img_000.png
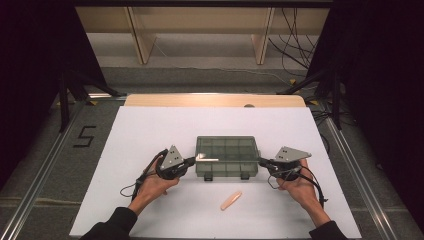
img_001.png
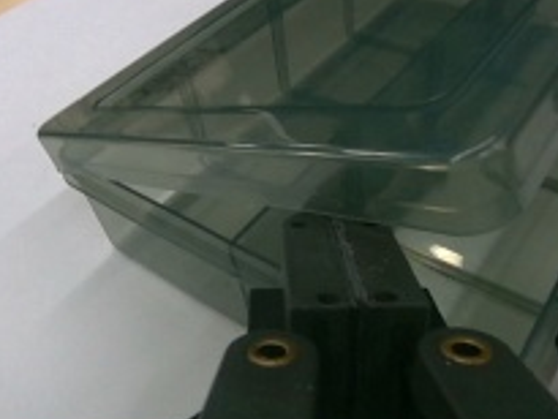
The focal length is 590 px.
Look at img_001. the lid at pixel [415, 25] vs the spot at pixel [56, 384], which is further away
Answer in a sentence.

Ranking the lid at pixel [415, 25] and the spot at pixel [56, 384] by depth, the farther comes out as the lid at pixel [415, 25].

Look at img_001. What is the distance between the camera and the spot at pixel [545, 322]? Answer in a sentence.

Measured from the camera, the spot at pixel [545, 322] is 4.7 in away.

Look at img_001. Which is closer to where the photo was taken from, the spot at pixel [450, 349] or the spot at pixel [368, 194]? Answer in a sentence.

Comparing how far the spot at pixel [450, 349] and the spot at pixel [368, 194] are from the camera, the nearer is the spot at pixel [450, 349].

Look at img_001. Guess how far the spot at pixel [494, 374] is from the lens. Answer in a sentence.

The distance from the camera to the spot at pixel [494, 374] comes out to 2.7 in.

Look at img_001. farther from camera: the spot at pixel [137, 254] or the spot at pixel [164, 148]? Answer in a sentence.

Comparing the spot at pixel [137, 254] with the spot at pixel [164, 148], the object at greater depth is the spot at pixel [137, 254].

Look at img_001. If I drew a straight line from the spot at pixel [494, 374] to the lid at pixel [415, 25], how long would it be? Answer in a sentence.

The lid at pixel [415, 25] lies at a distance from the spot at pixel [494, 374] of about 8.7 in.

